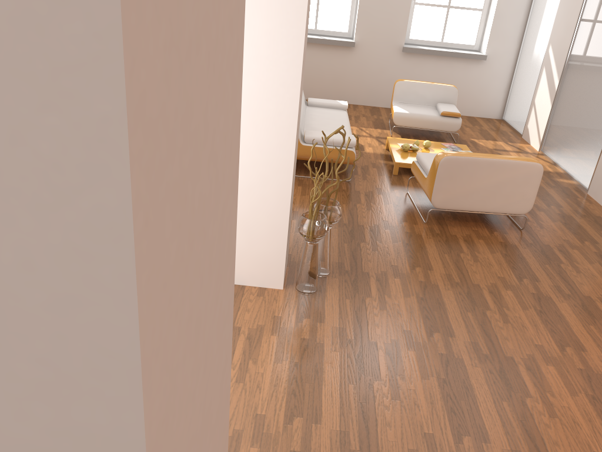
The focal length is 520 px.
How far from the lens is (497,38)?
8253 mm

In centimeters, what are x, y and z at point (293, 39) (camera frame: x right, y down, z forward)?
(-4, -100, 279)

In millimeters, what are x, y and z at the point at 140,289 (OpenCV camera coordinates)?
(-130, 52, 422)

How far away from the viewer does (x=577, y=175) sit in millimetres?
6077

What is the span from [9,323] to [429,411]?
248 centimetres

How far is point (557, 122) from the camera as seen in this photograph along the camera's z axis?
6.74 metres

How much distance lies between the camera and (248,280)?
11.4 feet

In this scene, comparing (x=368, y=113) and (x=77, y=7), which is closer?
(x=77, y=7)

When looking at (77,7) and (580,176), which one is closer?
(77,7)

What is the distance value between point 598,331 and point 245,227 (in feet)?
7.76

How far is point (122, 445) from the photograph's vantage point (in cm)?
49

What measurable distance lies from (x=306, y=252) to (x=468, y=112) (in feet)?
21.1

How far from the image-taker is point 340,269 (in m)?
3.79

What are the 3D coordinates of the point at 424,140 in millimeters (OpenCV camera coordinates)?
(1550, -1069, 6559)

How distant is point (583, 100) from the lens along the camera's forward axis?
611 centimetres

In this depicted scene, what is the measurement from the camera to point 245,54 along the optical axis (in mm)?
2841

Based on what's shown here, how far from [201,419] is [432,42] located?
8845 millimetres

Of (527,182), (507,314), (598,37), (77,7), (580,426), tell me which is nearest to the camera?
(77,7)

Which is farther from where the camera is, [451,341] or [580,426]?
[451,341]

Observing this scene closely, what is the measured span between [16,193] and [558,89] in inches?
296

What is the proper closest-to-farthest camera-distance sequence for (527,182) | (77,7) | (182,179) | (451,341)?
(77,7) < (182,179) < (451,341) < (527,182)

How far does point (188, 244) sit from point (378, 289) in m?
3.10

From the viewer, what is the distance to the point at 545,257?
4.25 m
